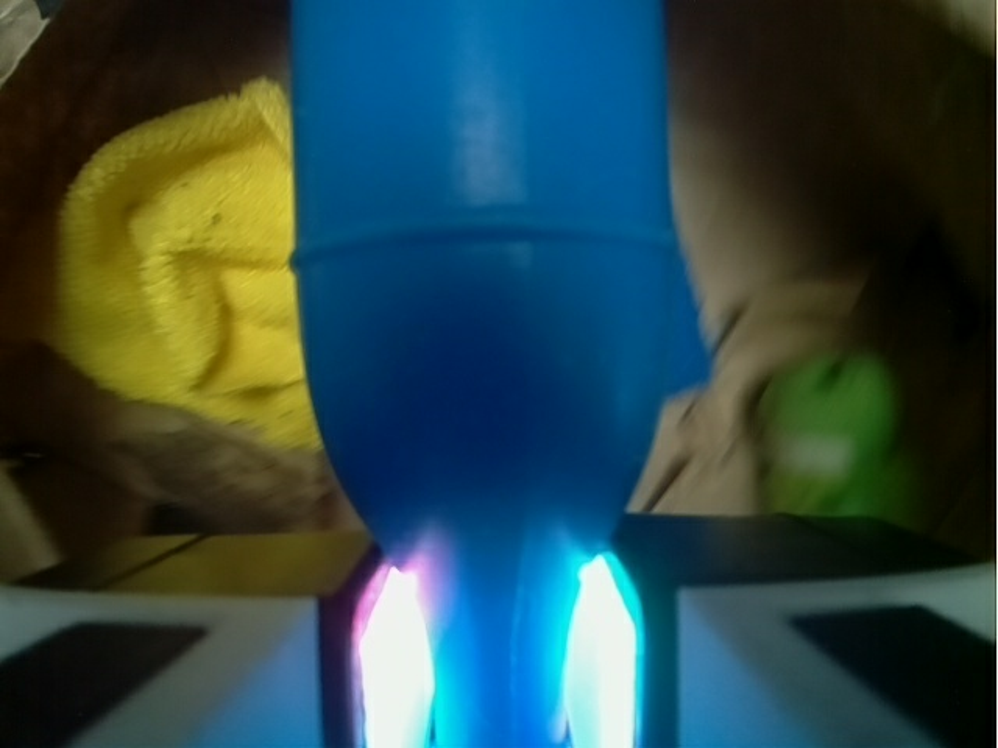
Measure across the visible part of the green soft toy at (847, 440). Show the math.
True size ≈ 3.6 cm
Opposite edges: (763, 440), (897, 440)
Apparent size = 897 - 763 = 134 px
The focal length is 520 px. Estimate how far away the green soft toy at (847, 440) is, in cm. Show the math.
Distance = focal length * true size / apparent size = 520 * 3.6 / 134 = 14.0 cm
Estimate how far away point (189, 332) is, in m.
0.12
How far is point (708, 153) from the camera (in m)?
0.15
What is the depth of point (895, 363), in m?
0.14
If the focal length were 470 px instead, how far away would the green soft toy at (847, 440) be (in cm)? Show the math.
Distance = focal length * true size / apparent size = 470 * 3.6 / 134 = 12.6 cm
